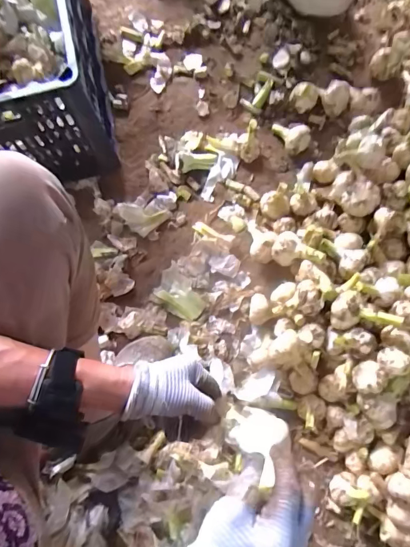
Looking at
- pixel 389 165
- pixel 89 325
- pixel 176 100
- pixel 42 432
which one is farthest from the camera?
pixel 176 100

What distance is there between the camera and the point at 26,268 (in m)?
0.368

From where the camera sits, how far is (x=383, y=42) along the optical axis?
875 mm

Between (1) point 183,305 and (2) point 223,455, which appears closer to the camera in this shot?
(2) point 223,455

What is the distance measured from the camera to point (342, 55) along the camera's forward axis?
88.3cm

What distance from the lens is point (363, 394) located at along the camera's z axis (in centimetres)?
54.9

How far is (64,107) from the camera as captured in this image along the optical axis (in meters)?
0.633

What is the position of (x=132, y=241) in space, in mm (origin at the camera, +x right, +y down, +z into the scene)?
(-142, -54, 754)

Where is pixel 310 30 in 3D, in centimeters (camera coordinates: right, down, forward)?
(22.9, -50.8, 88.2)

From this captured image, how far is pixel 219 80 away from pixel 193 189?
0.832 ft

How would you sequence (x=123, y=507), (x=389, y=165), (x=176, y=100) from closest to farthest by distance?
(x=123, y=507) → (x=389, y=165) → (x=176, y=100)

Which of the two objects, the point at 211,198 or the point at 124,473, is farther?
the point at 211,198

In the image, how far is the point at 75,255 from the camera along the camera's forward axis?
39.8 centimetres

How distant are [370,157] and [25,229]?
0.578 meters

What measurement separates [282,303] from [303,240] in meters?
0.134

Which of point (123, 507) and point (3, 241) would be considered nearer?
point (3, 241)

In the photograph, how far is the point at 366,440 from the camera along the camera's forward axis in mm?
554

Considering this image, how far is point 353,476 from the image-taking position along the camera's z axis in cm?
57.6

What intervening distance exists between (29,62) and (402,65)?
2.453 ft

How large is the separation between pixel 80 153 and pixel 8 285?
451mm

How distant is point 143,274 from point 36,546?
49.8 centimetres

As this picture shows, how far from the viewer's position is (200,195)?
789 mm

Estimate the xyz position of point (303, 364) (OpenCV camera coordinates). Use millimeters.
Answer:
(165, 158, 606)
